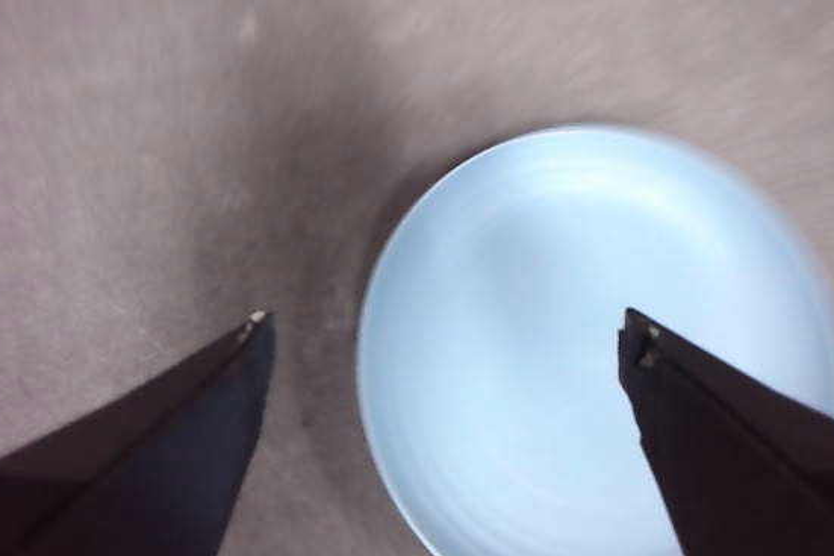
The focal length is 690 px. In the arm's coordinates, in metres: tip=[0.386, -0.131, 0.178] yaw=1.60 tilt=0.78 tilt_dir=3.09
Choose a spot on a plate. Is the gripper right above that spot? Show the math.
Plate: at (501, 429)
Spot straight below the gripper: (418, 424)
Gap right in the image ≈ 0.035 m
Gap up in the image ≈ -0.002 m
Image right, in the arm's axes = (cos(yaw), sin(yaw)) = (cos(1.60), sin(1.60)) = (-0.029, 1.000)
Image up, in the arm's axes = (-sin(yaw), cos(yaw)) = (-1.000, -0.029)
Move = gap right · image right + gap up · image up = 0.035 · (-0.029, 1.000) + (-0.002) · (-1.000, -0.029) = (0.001, 0.035) m
New position = tip + move = (0.386, -0.131) + (0.001, 0.035) = (0.387, -0.096) m
Distance to move = √(0.001² + 0.035²) = 0.035 m
Lined up (within 0.02 m)? 0.035 ≥ 0.02, so no
